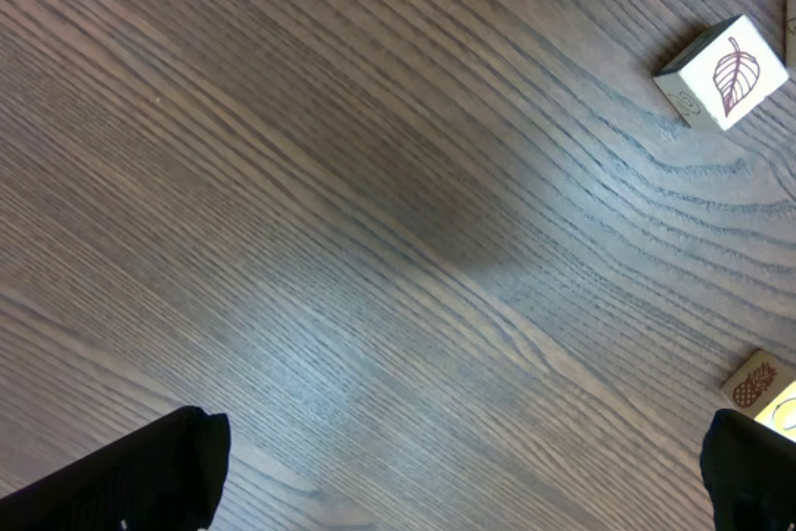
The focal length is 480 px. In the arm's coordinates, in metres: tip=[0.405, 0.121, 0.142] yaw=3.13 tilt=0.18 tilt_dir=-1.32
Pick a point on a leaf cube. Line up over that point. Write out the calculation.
Leaf cube: pixel (725, 74)
Going straight down, the gripper lands at: (459, 254)
Error right in the image ≈ 0.099 m
Error up in the image ≈ 0.080 m
Image right, in the arm's axes = (cos(yaw), sin(yaw)) = (cos(3.13), sin(3.13)) = (-1.000, 0.012)
Image up, in the arm's axes = (-sin(yaw), cos(yaw)) = (-0.012, -1.000)
Move = error right · image right + error up · image up = 0.099 · (-1.000, 0.012) + 0.080 · (-0.012, -1.000) = (-0.100, -0.079) m
Goal = tip + move = (0.405, 0.121) + (-0.100, -0.079) = (0.305, 0.042) m
Distance to move = √((-0.100)² + (-0.079)²) = 0.127 m
Already lined up (within 0.02 m)? 0.127 ≥ 0.02, so no
